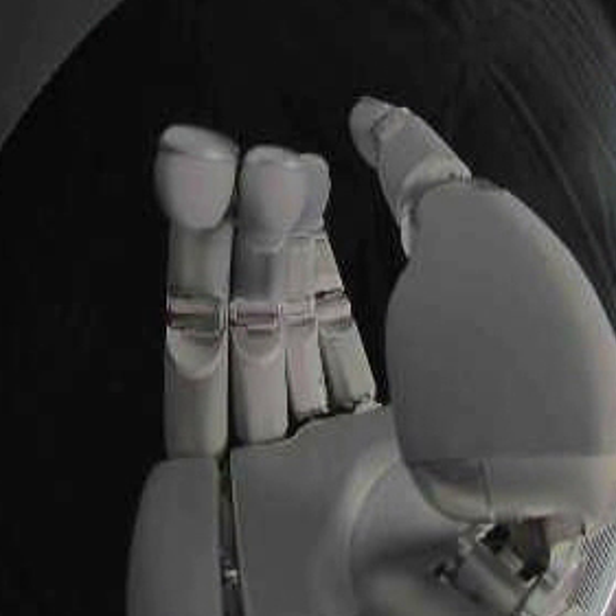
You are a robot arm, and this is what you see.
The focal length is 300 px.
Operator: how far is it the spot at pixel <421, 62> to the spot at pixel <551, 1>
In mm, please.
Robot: The direct distance between the spot at pixel <421, 62> and the spot at pixel <551, 1> works out to 1230 mm.
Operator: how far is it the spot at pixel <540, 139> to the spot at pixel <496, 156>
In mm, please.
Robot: The direct distance between the spot at pixel <540, 139> and the spot at pixel <496, 156> works out to 314 mm.
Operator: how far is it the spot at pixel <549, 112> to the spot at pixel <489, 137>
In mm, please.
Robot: The direct distance between the spot at pixel <549, 112> and the spot at pixel <489, 137> works out to 466 mm.
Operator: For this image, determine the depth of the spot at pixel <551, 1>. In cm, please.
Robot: The spot at pixel <551, 1> sits 80.5 cm from the camera.
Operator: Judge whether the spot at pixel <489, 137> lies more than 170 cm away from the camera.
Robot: No
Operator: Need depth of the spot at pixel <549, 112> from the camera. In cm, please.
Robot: The distance from the camera to the spot at pixel <549, 112> is 78.4 cm.
